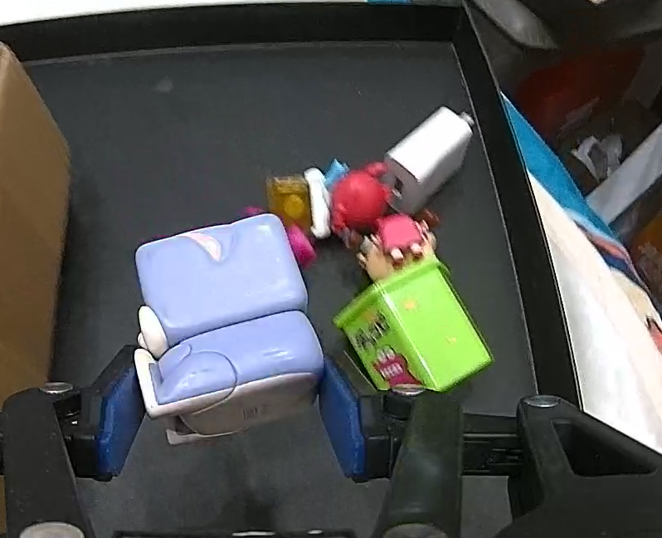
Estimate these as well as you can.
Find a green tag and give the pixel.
no green tag visible
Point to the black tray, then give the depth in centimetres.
<501, 133>, 32 cm
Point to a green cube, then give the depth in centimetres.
<413, 328>, 24 cm
